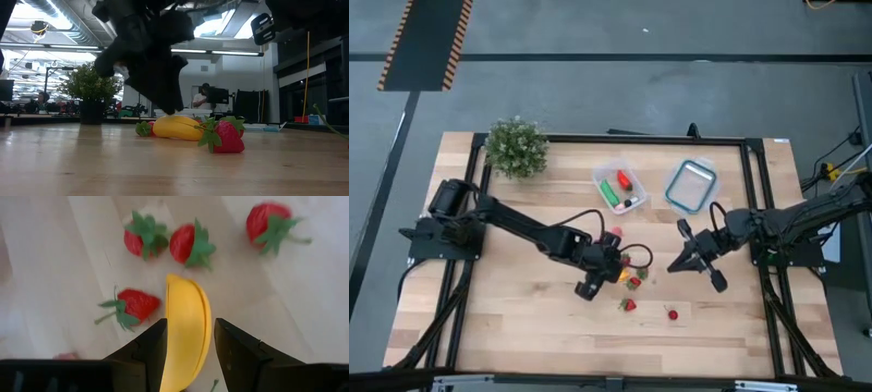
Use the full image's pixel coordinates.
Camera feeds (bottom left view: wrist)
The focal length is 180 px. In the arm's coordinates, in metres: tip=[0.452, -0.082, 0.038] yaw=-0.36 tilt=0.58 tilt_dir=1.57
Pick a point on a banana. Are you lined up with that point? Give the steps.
Banana: at (186, 334)
Where the gripper would land: (195, 326)
Gap right in the image: about -0.005 m
Gap up in the image: about -0.005 m
Image right, in the arm's axes = (cos(yaw), sin(yaw)) = (cos(-0.36), sin(-0.36)) = (0.936, -0.352)
Image up, in the arm's axes = (-sin(yaw), cos(yaw)) = (0.352, 0.936)
Move = gap right * image right + gap up * image up = -0.005 * (0.936, -0.352) + (-0.005) * (0.352, 0.936) = (-0.006, -0.003) m
Goal = tip + move = (0.452, -0.082) + (-0.006, -0.003) = (0.446, -0.085) m
Length of the move = sqrt((-0.006)^2 + (-0.003)^2) = 0.007 m
Lined up (within 0.02 m)? 0.007 < 0.02, so yes
